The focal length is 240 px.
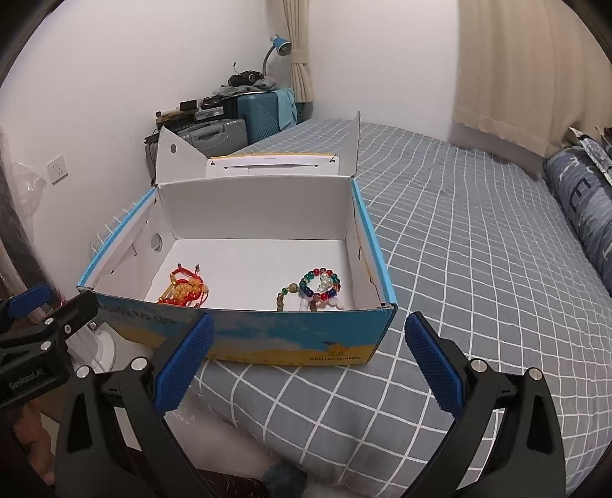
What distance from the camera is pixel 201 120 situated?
864 millimetres

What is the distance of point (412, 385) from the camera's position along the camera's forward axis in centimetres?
20.7

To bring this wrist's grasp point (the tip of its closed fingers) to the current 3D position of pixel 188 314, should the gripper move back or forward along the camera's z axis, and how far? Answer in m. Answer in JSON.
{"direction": "forward", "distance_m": 0.044}

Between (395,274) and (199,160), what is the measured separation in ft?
1.65

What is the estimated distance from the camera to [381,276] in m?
0.19

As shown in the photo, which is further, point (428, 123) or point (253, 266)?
point (428, 123)

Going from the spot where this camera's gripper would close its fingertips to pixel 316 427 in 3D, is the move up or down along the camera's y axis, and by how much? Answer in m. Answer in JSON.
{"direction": "down", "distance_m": 0.139}

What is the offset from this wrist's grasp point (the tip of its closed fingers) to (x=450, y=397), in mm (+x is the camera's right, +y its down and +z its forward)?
(46, 14, -71)

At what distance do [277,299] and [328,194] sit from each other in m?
0.17

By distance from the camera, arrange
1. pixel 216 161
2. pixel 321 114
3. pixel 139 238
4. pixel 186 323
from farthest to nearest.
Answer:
1. pixel 321 114
2. pixel 216 161
3. pixel 139 238
4. pixel 186 323

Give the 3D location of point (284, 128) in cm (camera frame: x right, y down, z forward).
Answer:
(-15.8, -66.9, 118.5)

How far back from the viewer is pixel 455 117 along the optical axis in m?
0.83

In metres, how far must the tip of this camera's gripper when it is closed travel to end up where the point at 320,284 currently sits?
0.20

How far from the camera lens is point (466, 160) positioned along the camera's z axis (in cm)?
86.3

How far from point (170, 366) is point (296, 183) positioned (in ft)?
1.02

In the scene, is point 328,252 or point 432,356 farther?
point 328,252

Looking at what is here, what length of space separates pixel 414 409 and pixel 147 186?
1199 millimetres

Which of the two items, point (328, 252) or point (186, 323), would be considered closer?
point (186, 323)

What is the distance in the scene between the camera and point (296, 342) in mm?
198

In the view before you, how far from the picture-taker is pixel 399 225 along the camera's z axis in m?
0.47

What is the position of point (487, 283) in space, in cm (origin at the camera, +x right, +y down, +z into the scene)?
(30.5, 5.9, 32.4)

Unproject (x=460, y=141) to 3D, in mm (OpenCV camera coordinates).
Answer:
(776, -566, 965)

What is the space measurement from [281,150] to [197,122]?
1.409 ft

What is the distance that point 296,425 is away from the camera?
0.19 meters

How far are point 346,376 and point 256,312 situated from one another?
13.3 cm

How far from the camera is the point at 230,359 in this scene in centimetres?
23.5

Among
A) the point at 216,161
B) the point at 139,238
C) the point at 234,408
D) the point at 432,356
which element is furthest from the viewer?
the point at 216,161
